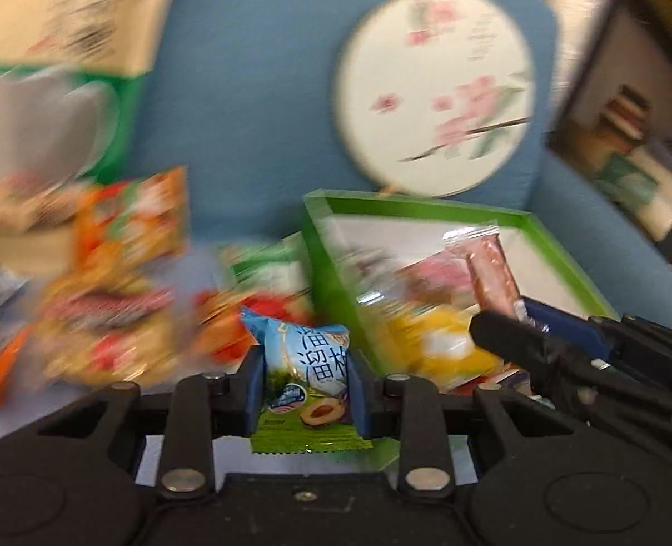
Depth-wise, the bar at (488,268) or the round flowered fan at (435,90): which comes first? Format: JSON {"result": "bar"}
What's the z-distance of the green-rimmed box at (411,207) from the camera? [millimeters] Format: JSON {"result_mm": 377}
i need the depth for the point at (237,128)
[millimeters] Format: JSON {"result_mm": 312}
Which has the larger depth value, the point at (624,134) or the point at (162,239)? Format: JSON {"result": "point at (624,134)"}
Which sits further from the lens, the point at (588,36) or the point at (296,79)? Format: JSON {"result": "point at (588,36)"}
is the point at (313,36) closer than 160 mm to the camera
Format: JSON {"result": false}
Measure how far the green-rimmed box at (411,207) and the bar at (488,268) are from each other. [millimeters] Format: JSON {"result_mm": 204}
From this vantage point, how far off is the point at (529,347)? [millimeters] Format: JSON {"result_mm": 143}
